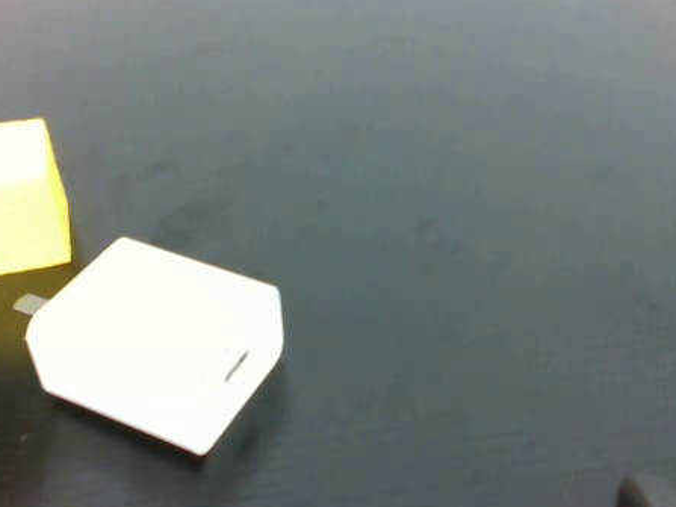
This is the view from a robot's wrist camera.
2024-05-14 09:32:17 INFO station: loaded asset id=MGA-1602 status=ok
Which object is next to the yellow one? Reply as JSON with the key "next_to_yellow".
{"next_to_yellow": "a flat white object with angled corners"}
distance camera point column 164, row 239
~28.7 centimetres
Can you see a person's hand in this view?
No, no hand is visible.
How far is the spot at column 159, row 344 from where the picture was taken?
~21.9 centimetres
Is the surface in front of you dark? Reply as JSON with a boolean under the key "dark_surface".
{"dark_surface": true}
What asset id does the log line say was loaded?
The loaded asset id is MGA-1602.
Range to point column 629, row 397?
~24.1 centimetres
